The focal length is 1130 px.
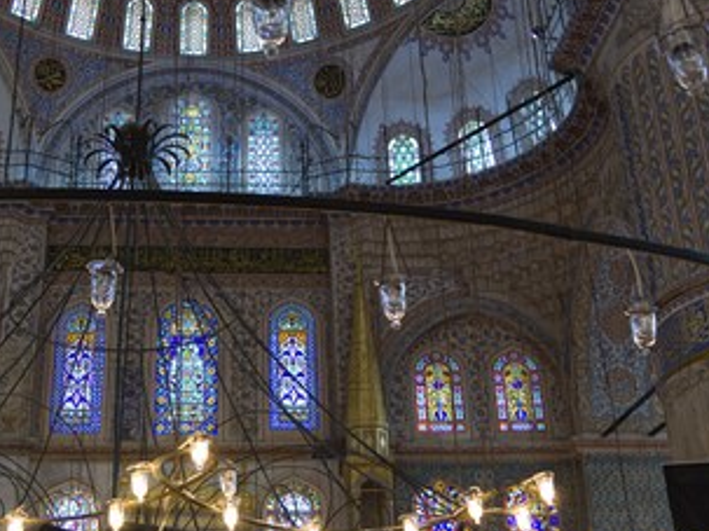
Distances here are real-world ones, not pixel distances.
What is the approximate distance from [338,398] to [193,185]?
3.80 meters

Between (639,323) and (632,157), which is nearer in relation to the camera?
(639,323)

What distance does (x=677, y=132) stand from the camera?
1036 cm

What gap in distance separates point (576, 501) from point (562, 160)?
4.26 m

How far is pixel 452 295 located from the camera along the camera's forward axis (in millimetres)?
15017

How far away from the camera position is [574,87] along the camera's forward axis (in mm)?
14406

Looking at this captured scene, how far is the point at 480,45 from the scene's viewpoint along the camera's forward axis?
628 inches

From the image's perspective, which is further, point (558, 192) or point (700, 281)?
point (558, 192)

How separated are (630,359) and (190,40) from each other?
7.71 meters

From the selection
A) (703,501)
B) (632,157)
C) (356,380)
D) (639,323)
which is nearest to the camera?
(639,323)

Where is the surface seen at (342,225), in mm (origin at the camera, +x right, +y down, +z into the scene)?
(-165, -541, 15317)

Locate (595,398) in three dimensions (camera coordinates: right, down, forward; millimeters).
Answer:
(3045, 1689, 14572)

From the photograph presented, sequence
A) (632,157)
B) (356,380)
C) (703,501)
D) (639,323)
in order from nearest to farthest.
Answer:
(639,323) → (703,501) → (632,157) → (356,380)

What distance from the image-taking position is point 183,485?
17.6 feet

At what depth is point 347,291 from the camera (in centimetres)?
1491

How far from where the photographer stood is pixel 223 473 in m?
6.26

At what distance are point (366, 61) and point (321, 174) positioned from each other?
1.80 metres

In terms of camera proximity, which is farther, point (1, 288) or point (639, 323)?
point (1, 288)

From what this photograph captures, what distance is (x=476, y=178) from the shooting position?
15125 millimetres

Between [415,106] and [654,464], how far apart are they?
595cm

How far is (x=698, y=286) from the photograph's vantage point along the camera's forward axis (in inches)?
383

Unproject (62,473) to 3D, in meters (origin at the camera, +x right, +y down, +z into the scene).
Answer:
(-3.66, 2.61, 13.98)

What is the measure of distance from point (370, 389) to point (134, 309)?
3.43m
